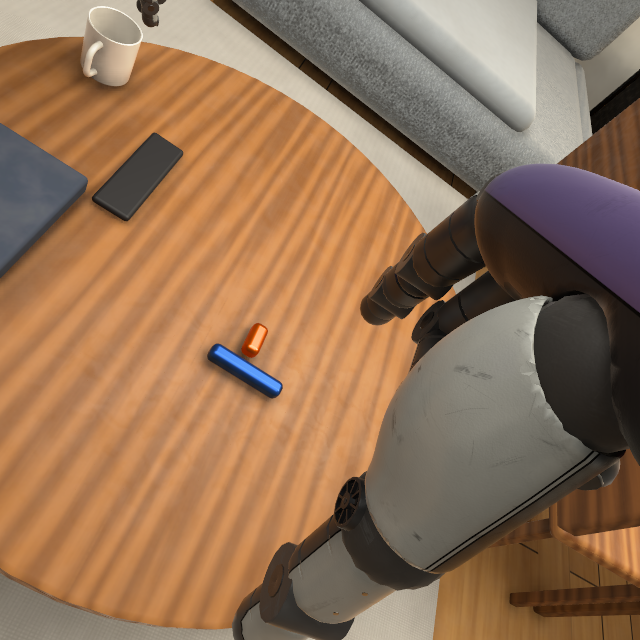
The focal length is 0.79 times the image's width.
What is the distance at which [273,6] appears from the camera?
1912mm

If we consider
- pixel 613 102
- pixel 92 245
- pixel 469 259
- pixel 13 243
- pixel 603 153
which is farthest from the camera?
pixel 613 102

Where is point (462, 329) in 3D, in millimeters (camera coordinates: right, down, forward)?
(39, 3, 139)

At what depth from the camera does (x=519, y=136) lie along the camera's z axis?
2090 mm

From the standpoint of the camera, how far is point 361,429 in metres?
0.886

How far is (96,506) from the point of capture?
62.6 cm

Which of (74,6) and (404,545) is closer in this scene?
(404,545)

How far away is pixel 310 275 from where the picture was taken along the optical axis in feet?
3.253

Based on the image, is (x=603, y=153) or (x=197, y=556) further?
(x=603, y=153)

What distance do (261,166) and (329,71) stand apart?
1217 mm

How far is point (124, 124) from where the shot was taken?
0.924 meters

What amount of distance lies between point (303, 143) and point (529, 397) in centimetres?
113.6

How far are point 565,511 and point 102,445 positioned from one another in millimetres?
863

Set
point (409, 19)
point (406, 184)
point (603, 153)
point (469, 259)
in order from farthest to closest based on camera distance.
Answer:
point (406, 184), point (409, 19), point (603, 153), point (469, 259)

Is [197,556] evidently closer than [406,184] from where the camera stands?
Yes

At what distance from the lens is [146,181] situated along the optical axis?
87.3 centimetres

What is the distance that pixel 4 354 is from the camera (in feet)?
2.134

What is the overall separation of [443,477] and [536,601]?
1.530 m

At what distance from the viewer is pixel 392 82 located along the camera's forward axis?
1.998 metres

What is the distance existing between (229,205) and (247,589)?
0.643 meters

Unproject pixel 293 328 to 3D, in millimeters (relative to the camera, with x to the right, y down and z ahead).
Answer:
(-47, 15, 910)

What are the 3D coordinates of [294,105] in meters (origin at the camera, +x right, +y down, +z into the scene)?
(-0.060, -0.509, 1.220)

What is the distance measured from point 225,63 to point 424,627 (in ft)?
6.199
